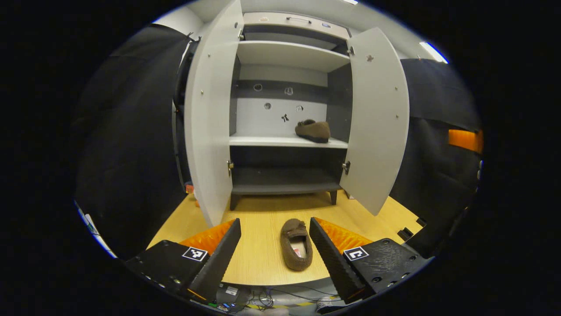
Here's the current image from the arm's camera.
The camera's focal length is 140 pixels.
farther one between pixel (255,55) and pixel (250,250) - Pixel (255,55)
d(the pale wooden floor @ (263,219), pixel (269,127)) - 51.4 cm
pixel (385,184) vs the pale wooden floor @ (263,219) nearer camera - Pixel (385,184)
pixel (250,250) to pixel (279,251) dist - 9.3 cm
estimated depth of pixel (367,68) - 34.5 cm
